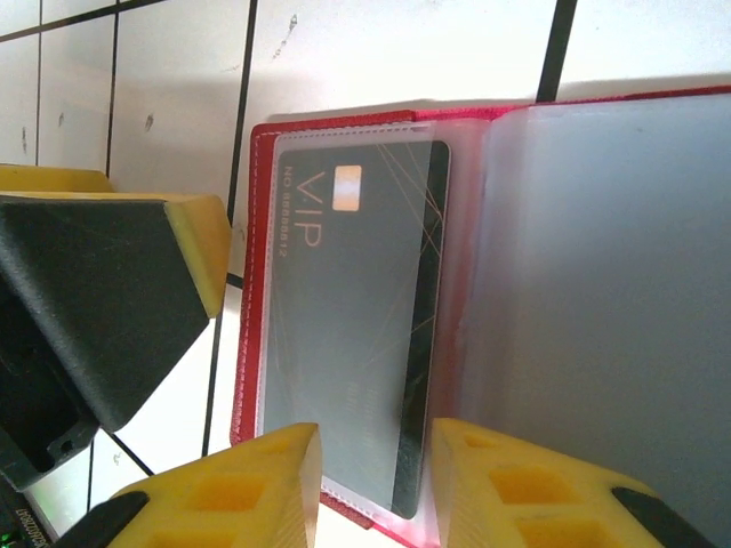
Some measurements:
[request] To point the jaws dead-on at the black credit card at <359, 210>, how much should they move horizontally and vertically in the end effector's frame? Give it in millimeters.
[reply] 4 left, 39 up
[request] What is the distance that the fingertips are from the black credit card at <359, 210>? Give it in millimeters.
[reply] 53
